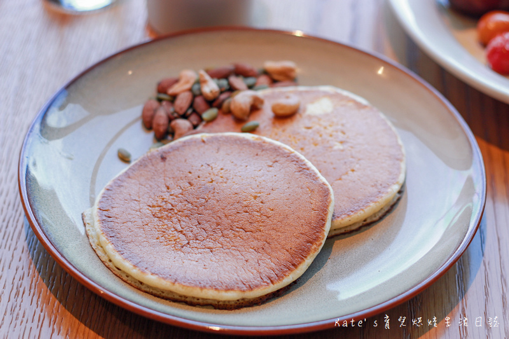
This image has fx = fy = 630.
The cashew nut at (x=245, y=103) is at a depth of 34 cm.
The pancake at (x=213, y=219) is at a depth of 29 cm.
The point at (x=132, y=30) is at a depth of 45 cm.
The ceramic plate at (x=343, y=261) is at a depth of 29 cm.
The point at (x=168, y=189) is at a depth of 30 cm.
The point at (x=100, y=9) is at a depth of 47 cm.
